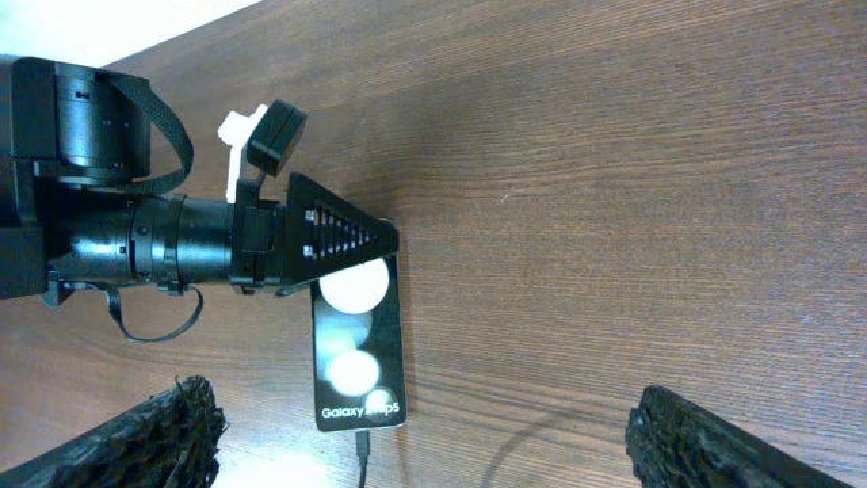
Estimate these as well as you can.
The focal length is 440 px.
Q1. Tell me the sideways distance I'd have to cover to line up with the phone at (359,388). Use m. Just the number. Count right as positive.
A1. -0.058

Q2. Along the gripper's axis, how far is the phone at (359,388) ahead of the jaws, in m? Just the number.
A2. 0.204

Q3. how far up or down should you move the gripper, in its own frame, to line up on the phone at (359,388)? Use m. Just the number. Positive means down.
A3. 0.185

